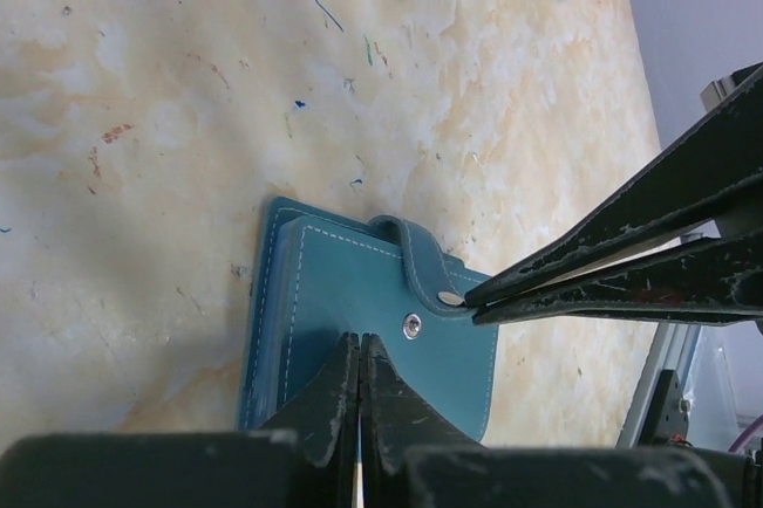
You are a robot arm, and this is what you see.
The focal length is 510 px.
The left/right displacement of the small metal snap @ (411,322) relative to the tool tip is 1.8 centimeters right.
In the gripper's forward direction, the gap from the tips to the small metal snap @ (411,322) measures 1.9 centimeters.
